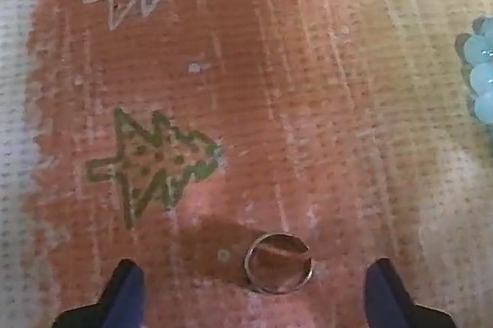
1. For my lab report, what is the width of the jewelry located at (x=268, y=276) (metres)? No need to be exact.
0.02 metres
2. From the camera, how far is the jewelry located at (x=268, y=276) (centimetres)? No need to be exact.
13 centimetres
